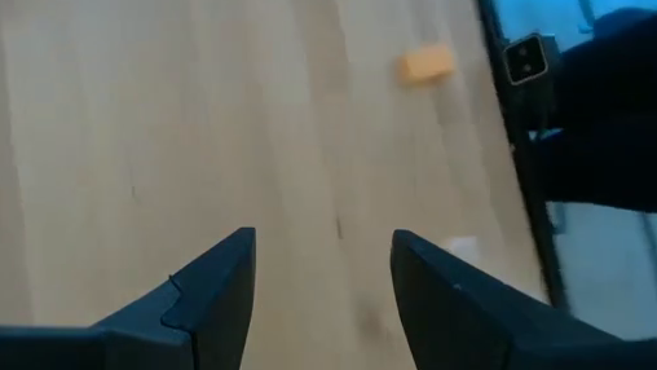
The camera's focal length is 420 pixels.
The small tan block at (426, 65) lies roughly 0.367 m from the fingertips.
